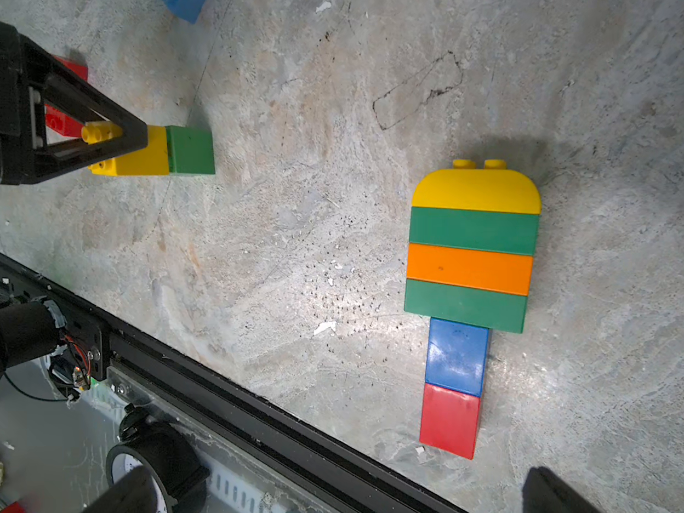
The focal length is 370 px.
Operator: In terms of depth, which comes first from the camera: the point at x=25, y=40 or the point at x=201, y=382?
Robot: the point at x=25, y=40
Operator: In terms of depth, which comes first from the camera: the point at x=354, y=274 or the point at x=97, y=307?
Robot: the point at x=354, y=274
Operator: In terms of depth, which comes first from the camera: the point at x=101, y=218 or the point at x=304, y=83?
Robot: the point at x=304, y=83
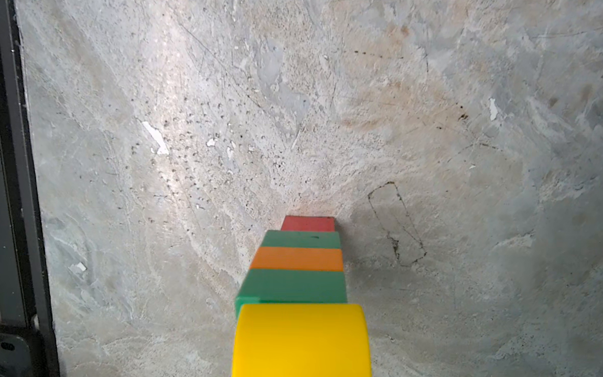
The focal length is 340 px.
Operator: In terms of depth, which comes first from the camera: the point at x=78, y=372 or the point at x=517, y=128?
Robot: the point at x=517, y=128
